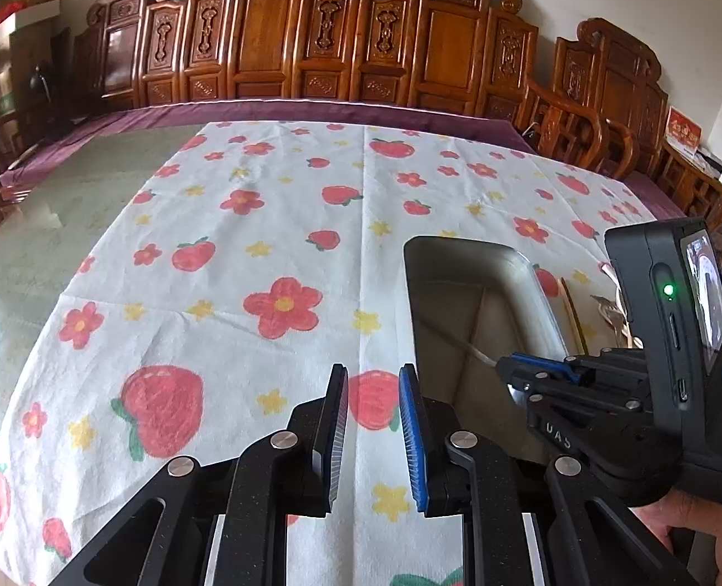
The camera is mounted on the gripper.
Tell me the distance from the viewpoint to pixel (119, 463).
0.177 m
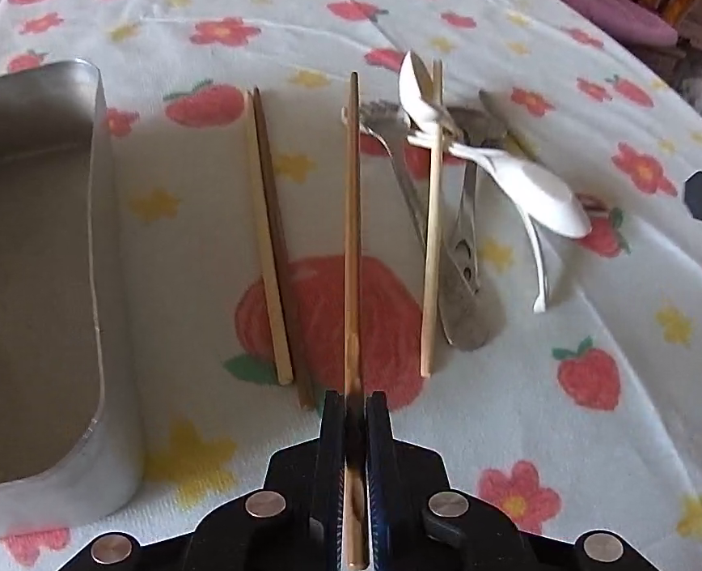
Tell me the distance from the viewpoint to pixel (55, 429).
0.155 m
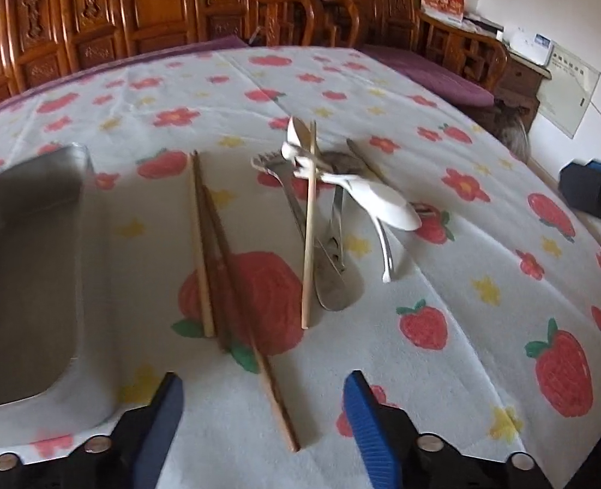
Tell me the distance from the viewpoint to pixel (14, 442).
0.104 m
